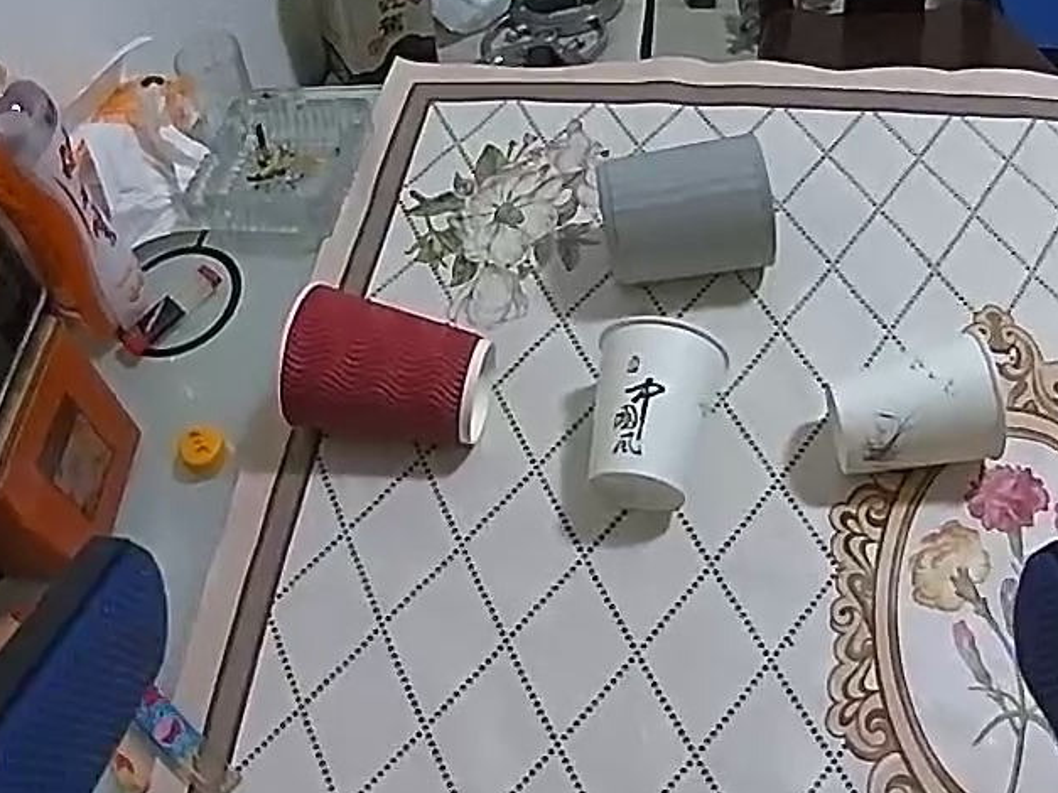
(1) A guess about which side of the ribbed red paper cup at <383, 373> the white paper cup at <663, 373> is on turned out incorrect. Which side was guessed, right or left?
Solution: left
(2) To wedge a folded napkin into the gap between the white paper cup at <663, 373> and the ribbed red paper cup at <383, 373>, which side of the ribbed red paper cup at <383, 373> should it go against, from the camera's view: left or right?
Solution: right
